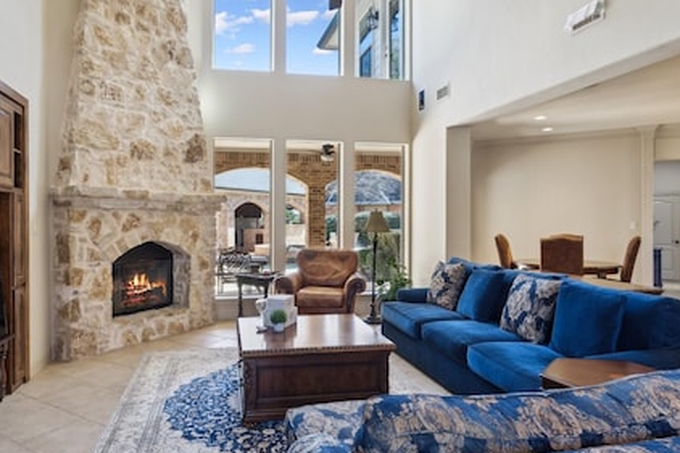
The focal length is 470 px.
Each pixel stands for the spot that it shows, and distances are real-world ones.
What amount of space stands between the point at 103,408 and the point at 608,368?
314 centimetres

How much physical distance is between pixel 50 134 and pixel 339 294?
3.40m

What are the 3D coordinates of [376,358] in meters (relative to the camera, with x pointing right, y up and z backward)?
(0.23, -0.90, -3.25)

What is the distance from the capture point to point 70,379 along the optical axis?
3.70m

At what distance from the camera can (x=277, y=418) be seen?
3.05 meters

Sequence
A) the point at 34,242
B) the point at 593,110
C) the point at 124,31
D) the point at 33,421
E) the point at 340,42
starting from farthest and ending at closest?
the point at 340,42
the point at 593,110
the point at 124,31
the point at 34,242
the point at 33,421

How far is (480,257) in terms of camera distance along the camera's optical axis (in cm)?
786

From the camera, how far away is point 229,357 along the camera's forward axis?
175 inches

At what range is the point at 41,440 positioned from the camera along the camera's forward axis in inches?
106

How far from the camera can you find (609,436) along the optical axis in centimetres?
117

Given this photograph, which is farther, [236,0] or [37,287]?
[236,0]

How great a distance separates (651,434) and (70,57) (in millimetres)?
5021

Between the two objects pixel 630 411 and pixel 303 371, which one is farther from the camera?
pixel 303 371

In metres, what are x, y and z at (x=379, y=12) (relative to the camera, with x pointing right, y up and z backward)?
(0.59, 3.38, -7.35)

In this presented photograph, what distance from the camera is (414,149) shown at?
6976mm

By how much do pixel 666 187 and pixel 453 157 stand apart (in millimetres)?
6884

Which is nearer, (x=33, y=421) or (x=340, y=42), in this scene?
(x=33, y=421)

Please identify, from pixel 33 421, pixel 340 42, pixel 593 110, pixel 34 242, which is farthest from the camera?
pixel 340 42

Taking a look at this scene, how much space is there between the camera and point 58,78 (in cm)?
417

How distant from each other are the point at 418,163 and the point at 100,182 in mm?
4287

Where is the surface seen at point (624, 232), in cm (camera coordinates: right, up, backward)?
(418, -8, -742)

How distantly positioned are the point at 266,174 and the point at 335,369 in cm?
432

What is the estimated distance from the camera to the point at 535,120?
19.5 ft
